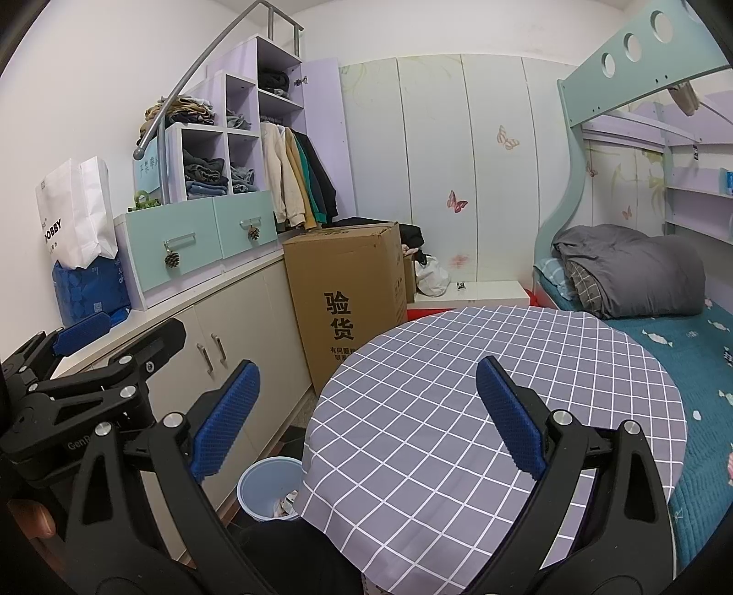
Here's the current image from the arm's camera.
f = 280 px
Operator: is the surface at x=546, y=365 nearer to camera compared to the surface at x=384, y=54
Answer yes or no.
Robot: Yes.
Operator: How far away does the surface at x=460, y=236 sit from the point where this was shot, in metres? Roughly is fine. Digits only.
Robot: 1.6
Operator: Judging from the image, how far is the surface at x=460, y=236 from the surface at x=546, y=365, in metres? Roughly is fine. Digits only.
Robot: 1.4
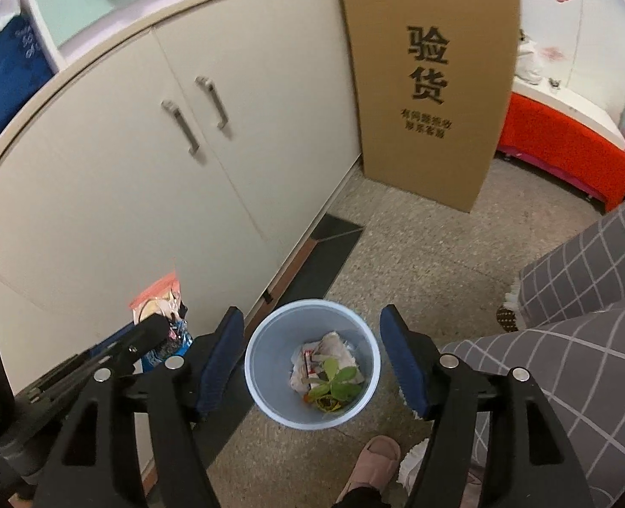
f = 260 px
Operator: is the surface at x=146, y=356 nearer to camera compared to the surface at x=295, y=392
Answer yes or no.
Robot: Yes.
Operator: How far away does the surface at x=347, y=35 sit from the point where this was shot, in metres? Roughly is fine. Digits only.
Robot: 0.5
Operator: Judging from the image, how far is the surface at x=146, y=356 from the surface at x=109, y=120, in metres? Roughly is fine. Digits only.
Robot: 0.3
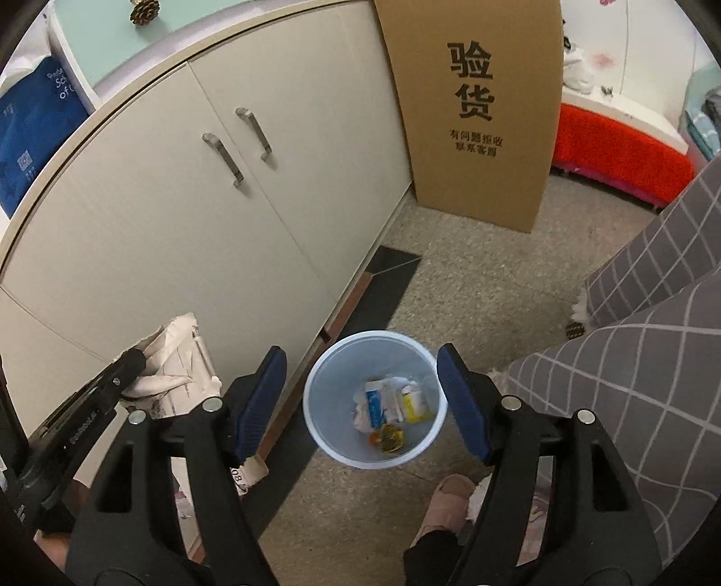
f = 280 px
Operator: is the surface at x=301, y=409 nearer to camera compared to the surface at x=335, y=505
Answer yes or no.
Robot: No.
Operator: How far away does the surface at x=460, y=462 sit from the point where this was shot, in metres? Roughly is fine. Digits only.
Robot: 0.5
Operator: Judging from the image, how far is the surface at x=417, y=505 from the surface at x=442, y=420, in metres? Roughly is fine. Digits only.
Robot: 0.3
